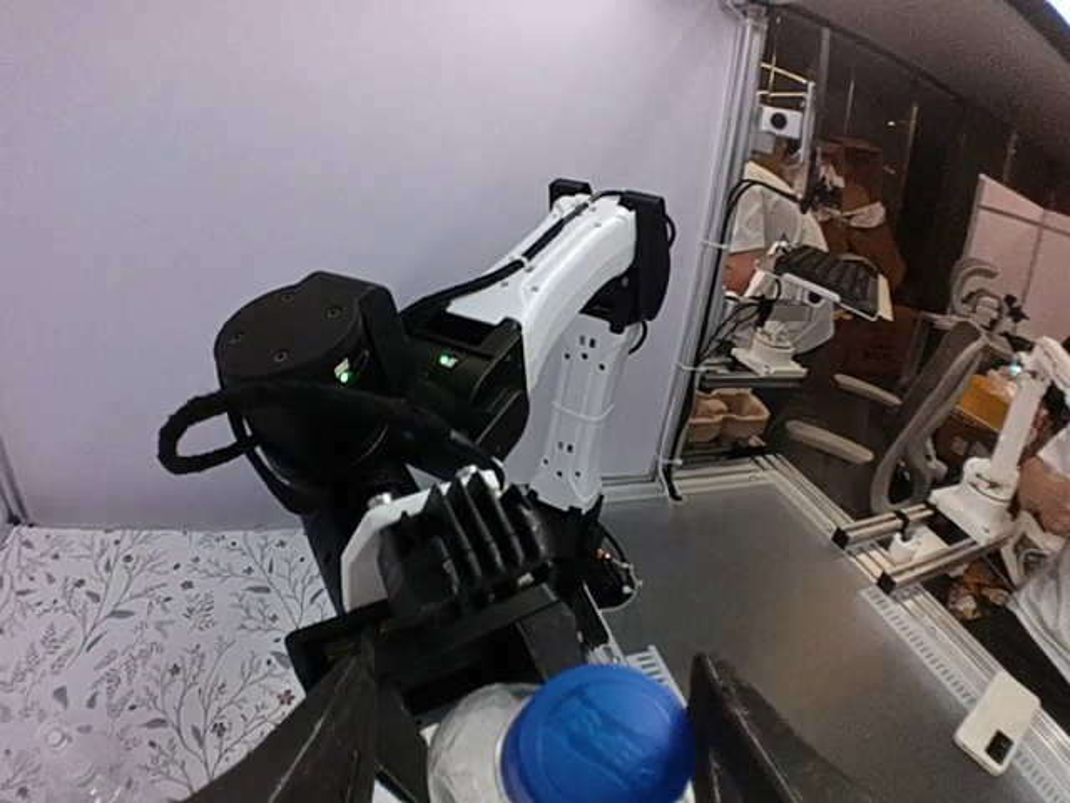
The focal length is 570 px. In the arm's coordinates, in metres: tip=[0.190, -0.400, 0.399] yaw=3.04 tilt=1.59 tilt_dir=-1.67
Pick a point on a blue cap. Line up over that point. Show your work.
Blue cap: pixel (596, 735)
Spot straight below the gripper: below the picture
Offset right in the picture ≈ 0.009 m
Offset up in the picture ≈ -0.017 m (measured parallel to the ground, though from here the point appears above the landing spot)
Picture right, in the arm's axes = (cos(yaw), sin(yaw)) = (cos(3.04), sin(3.04)) = (-0.995, 0.101)
Picture up, in the arm's axes = (-sin(yaw), cos(yaw)) = (-0.101, -0.995)
Move = offset right × picture right + offset up × picture up = 0.009 × (-0.995, 0.101) + (-0.017) × (-0.101, -0.995) = (-0.007, 0.018) m
Goal = tip + move = (0.190, -0.400) + (-0.007, 0.018) = (0.183, -0.382) m
Length of the move = √((-0.007)² + 0.018²) = 0.019 m
Lined up before the move (within 0.02 m)? 0.019 < 0.02, so yes
